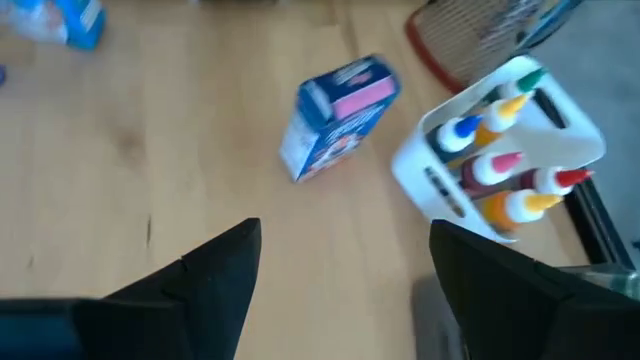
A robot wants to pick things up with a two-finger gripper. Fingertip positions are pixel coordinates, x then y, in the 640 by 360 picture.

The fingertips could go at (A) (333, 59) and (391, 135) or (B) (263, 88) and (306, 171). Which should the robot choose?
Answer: A

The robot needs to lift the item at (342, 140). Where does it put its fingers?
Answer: [[307, 71], [378, 141]]

